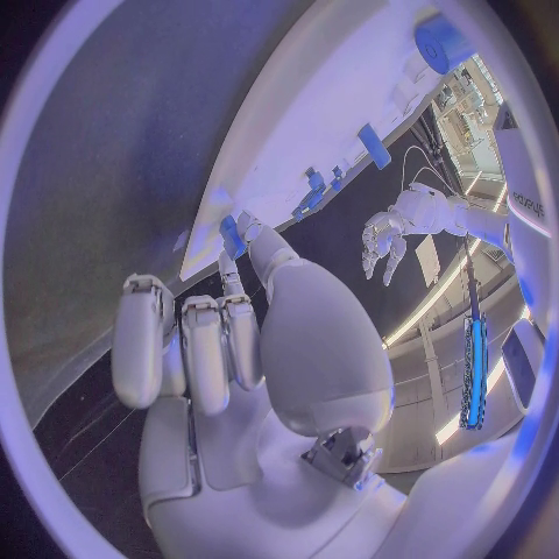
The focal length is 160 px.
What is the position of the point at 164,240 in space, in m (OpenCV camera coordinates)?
(-0.075, -0.021, 0.091)

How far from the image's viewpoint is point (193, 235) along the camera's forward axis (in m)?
0.109

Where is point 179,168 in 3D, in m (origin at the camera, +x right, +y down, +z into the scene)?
(-0.044, -0.041, 0.058)

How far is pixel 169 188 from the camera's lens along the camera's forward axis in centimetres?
6.2

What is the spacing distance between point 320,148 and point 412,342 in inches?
135.81

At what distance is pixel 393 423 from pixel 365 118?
362.4 centimetres

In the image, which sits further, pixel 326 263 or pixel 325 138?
pixel 326 263

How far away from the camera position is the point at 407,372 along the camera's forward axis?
6.924 ft

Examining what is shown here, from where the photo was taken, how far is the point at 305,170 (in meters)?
0.118

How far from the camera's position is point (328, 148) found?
108 millimetres

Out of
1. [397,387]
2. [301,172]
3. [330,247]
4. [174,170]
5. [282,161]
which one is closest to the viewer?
[174,170]

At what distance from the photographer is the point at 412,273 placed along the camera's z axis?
978 millimetres

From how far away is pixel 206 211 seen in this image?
0.094m

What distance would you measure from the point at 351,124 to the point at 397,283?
4.270ft

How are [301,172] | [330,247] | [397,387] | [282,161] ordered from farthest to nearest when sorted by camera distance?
[397,387] → [330,247] → [301,172] → [282,161]

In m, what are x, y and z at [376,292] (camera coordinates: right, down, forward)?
(0.778, 0.085, 1.048)

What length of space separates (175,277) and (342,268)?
1072 millimetres

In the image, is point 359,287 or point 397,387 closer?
point 359,287

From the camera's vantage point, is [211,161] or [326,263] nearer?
[211,161]

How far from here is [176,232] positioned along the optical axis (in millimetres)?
95

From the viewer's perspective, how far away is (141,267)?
3.48 inches

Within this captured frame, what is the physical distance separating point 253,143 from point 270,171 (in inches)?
0.92
